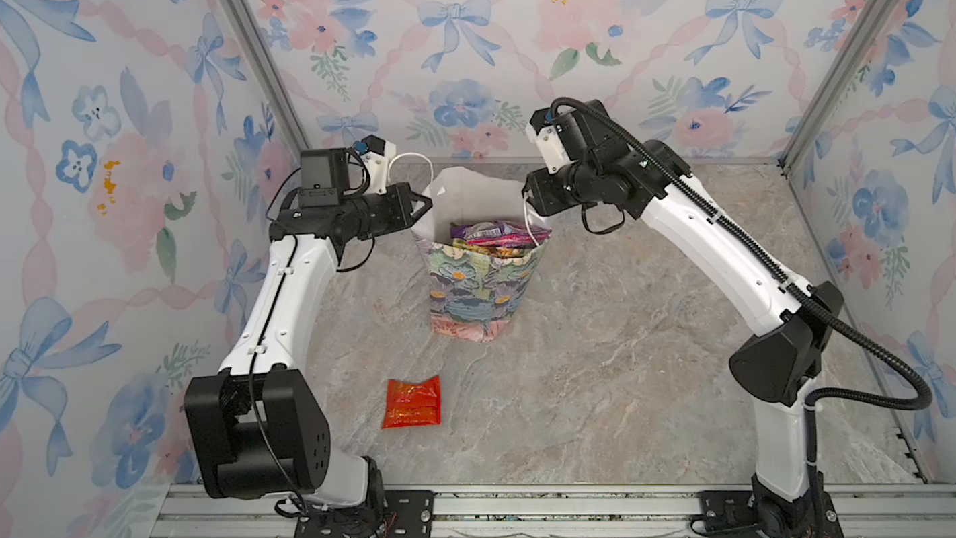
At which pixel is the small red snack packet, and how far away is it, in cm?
(407, 404), 84.7 cm
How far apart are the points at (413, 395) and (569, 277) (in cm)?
37.8
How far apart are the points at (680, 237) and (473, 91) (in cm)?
70.5
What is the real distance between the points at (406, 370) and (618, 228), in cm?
48.4
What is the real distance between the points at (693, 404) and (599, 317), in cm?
22.1
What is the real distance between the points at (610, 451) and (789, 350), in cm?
44.1
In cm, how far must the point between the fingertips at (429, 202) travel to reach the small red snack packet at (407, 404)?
34.4
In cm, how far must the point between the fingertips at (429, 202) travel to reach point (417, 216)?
4.9
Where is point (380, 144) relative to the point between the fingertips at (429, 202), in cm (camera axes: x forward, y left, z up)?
-7.0, 6.3, 8.6
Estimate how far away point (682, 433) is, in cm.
83.6
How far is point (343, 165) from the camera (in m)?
0.668
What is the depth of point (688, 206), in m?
0.538
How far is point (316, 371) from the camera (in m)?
0.901
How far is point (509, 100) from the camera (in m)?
1.148
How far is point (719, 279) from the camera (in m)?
0.536
